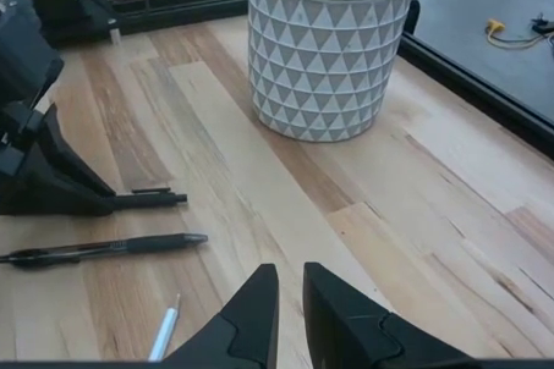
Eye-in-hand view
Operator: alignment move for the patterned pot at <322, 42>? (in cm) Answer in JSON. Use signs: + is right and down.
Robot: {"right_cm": 4.1, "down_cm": -6.8}
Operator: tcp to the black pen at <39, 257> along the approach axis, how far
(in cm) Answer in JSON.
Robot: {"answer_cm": 14.1}
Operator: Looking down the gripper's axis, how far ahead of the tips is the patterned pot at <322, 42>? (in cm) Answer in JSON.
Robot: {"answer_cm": 22.5}
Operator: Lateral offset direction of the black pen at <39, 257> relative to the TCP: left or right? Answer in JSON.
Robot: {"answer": "left"}
